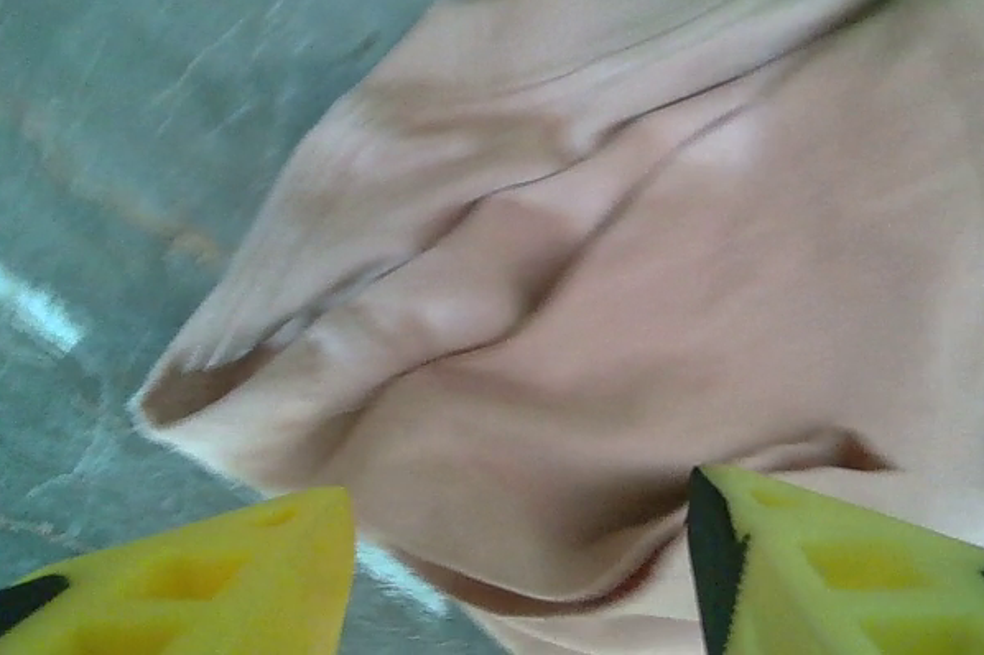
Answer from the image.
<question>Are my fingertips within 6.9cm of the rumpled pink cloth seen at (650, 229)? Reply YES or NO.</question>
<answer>NO.</answer>
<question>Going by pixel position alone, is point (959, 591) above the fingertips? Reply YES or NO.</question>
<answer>NO.</answer>
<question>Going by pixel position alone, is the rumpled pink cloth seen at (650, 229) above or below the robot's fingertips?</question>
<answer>Above.</answer>
